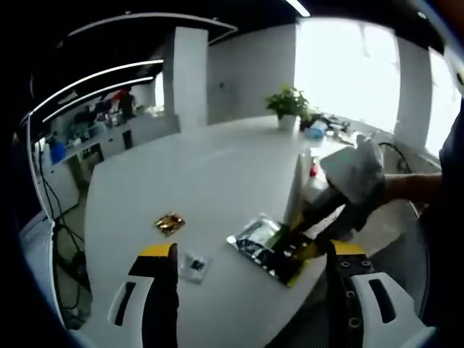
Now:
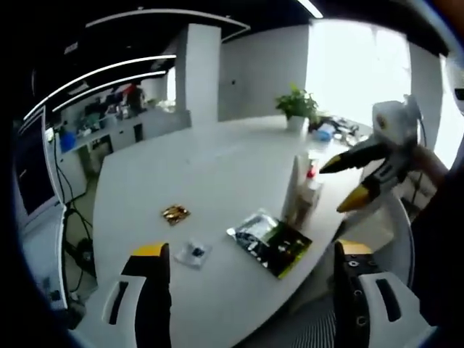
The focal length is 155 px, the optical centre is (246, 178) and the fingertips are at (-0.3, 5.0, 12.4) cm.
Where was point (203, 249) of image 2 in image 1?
[203, 261]
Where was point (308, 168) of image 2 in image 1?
[311, 166]
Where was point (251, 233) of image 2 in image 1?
[254, 240]
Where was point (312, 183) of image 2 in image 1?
[315, 181]
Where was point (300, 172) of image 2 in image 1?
[303, 171]
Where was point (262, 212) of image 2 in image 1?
[263, 216]
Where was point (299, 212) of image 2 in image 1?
[302, 213]
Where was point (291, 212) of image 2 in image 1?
[294, 214]
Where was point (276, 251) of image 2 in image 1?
[282, 256]
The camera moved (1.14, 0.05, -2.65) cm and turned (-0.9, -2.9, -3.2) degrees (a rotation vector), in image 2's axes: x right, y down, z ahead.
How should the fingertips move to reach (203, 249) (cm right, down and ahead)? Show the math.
Same point in image 1: (203, 261)
Lens distortion: too large to triangulate
Depth ≈ 28.6 cm
Right of the camera ≈ -9.0 cm
Down from the camera ≈ 14.6 cm
Offset = (right, down, depth) - fingertips = (-9.0, 14.6, 28.6) - (-0.3, 5.0, 12.4) = (-8.7, 9.6, 16.2) cm
Between the fingers? no
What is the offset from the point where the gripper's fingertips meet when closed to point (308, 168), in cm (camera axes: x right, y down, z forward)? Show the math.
Same point in image 1: (311, 166)
Lens distortion: small
Corrected for the turn = (311, 166) rotated by (0.9, 2.9, 3.2) degrees = (321, 167)
Parallax in x = 321 - 308 = 13 px
Pixels from centre = 321 - 246 = 75 px
Depth = (focal length × move right - pixels from centre × move ahead) / parallax = (155 × 1.14 - 75 × (-2.65)) / 13 = (176.7 - (-198.75)) / 13 = 375.45 / 13 = 28.9 cm
Right of the camera ≈ 12.2 cm
Down from the camera ≈ -2.0 cm
Offset = (right, down, depth) - fingertips = (12.2, -2.0, 28.9) - (-0.3, 5.0, 12.4) = (12.5, -7.0, 16.5) cm
Between the fingers? no
